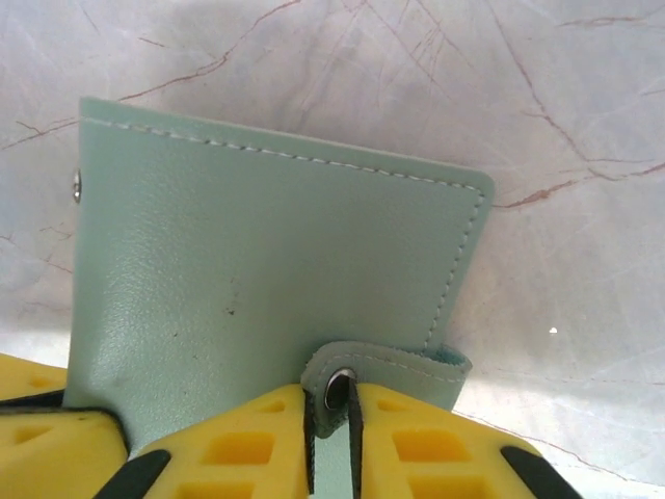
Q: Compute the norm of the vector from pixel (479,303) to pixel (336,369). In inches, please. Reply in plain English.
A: It comes to 1.4 in.
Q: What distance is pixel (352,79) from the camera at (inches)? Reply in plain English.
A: Roughly 3.3 in.
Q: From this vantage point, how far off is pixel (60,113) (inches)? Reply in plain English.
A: Looks like 4.2 in.
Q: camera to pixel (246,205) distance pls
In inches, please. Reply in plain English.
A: It's about 3.0 in away.
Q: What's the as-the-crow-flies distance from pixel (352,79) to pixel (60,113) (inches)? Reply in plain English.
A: About 3.1 in, straight-line.
